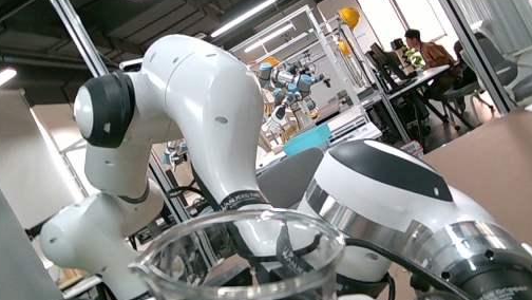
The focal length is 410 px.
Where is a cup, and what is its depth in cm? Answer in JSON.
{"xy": [221, 293], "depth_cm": 9.7}
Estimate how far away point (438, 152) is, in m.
1.317
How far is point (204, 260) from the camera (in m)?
0.142
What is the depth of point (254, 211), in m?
0.148
